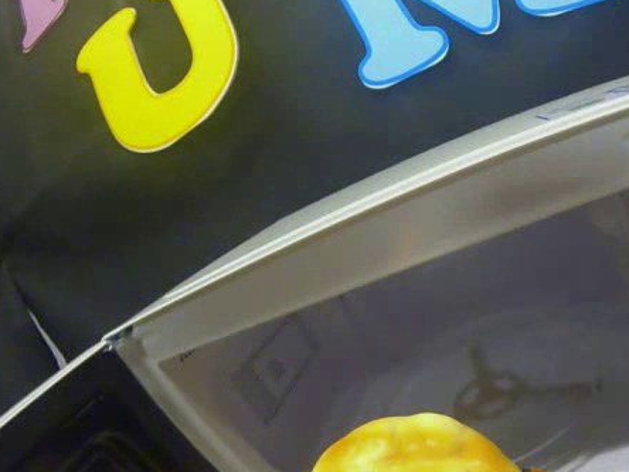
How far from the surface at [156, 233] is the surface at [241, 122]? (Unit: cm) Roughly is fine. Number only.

24

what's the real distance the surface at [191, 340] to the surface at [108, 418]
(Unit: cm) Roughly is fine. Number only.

8

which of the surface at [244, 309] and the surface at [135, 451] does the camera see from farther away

surface at [135, 451]

